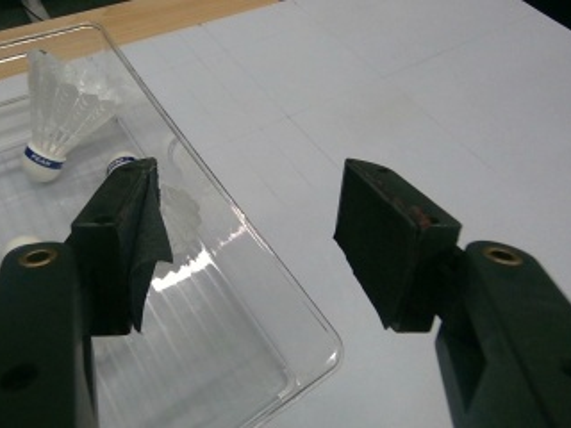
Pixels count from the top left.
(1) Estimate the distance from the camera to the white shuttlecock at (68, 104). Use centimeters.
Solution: 22.5
